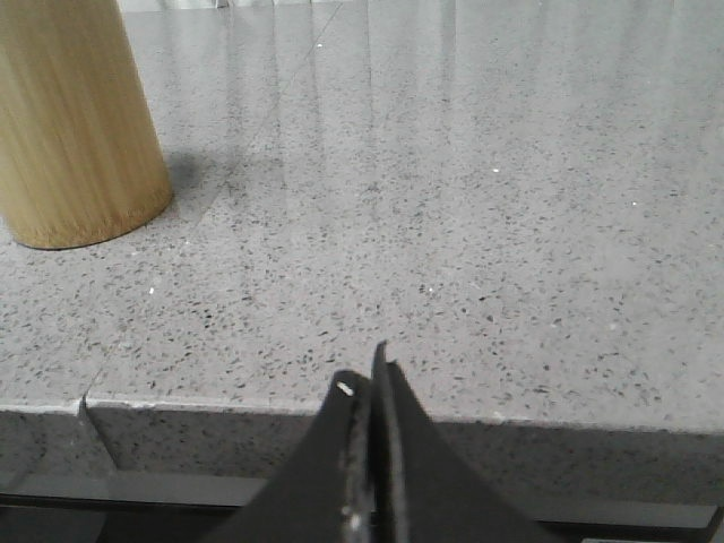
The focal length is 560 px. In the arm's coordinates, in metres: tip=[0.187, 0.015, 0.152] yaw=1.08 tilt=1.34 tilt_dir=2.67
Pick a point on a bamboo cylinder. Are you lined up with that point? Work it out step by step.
Bamboo cylinder: pixel (69, 120)
Going straight down, the gripper lands at: (390, 536)
Gap right in the picture ≈ -0.121 m
Gap up in the picture ≈ 0.146 m
Picture right, in the arm's axes = (cos(yaw), sin(yaw)) = (cos(1.08), sin(1.08)) = (0.471, 0.882)
Picture up, in the arm's axes = (-sin(yaw), cos(yaw)) = (-0.882, 0.471)
Move = gap right × picture right + gap up × picture up = -0.121 × (0.471, 0.882) + 0.146 × (-0.882, 0.471) = (-0.186, -0.038) m
Goal = tip + move = (0.187, 0.015) + (-0.186, -0.038) = (0.001, -0.023) m
Distance to move = √((-0.186)² + (-0.038)²) = 0.190 m
Lined up (within 0.02 m)? 0.190 ≥ 0.02, so no
